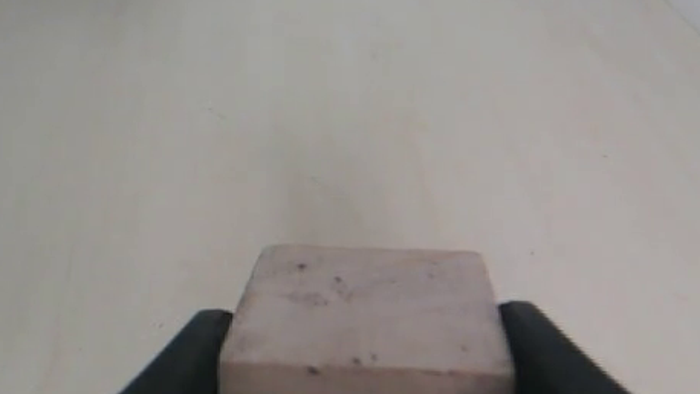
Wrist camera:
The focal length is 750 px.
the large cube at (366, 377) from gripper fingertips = 2.1 centimeters.
